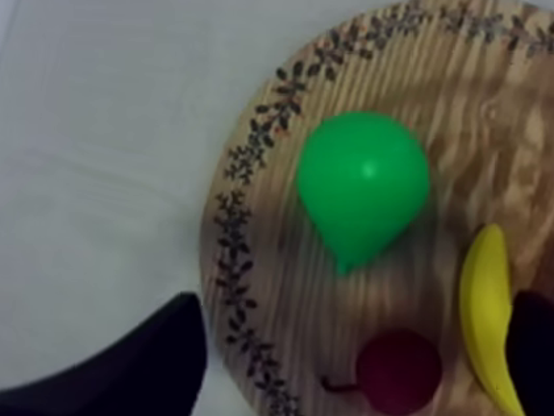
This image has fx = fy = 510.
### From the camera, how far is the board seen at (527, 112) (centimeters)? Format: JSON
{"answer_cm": 29.2}

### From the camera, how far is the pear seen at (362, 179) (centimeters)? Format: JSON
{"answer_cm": 24.6}

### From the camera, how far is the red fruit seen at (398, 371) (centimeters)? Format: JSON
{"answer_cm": 26.9}

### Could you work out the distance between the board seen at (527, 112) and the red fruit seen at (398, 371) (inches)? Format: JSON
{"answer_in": 6.7}

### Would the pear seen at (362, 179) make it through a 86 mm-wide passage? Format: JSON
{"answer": true}

